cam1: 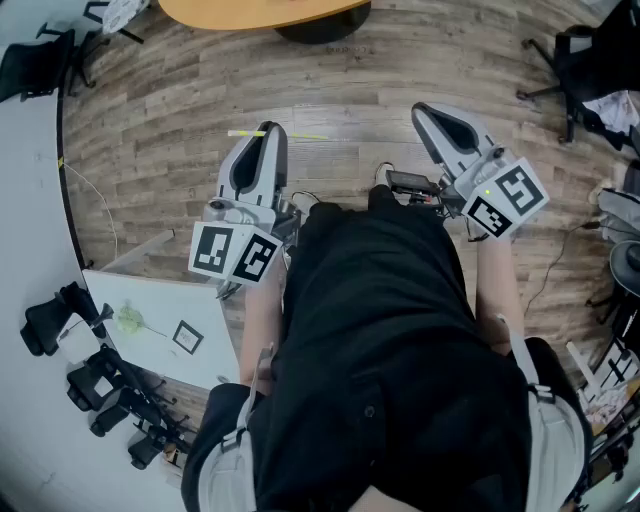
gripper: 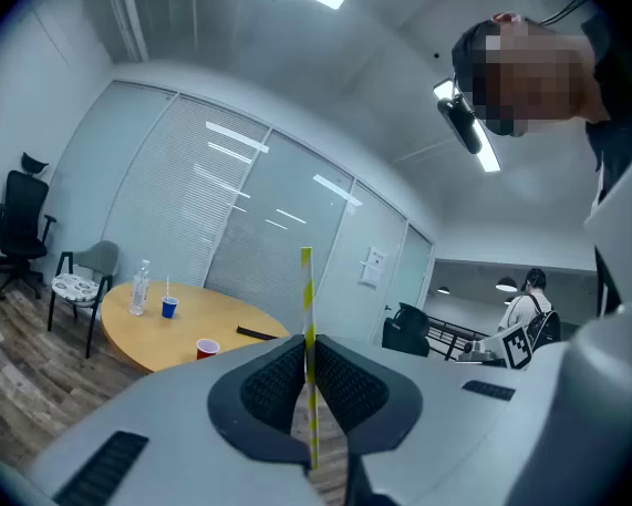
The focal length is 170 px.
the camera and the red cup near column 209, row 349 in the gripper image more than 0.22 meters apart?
Yep.
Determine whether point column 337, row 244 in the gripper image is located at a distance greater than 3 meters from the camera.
Nope.
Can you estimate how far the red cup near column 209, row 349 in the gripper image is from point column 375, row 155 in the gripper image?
2.59 meters.
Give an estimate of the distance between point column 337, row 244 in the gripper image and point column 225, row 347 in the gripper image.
1.45 meters.
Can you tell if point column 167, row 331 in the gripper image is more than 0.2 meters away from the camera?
Yep.
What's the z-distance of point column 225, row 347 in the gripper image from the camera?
0.58 meters.
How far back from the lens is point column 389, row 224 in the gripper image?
2.15 meters.
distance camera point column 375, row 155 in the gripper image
2.05 meters.
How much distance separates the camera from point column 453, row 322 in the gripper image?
4.65 meters.
